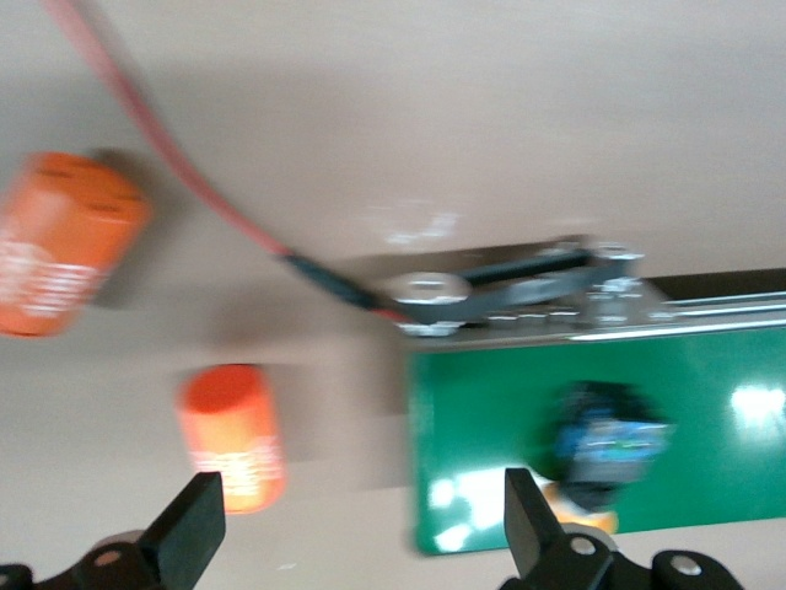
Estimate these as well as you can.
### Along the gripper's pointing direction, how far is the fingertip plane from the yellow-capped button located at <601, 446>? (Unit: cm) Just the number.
7

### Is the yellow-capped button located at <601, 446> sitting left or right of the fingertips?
right

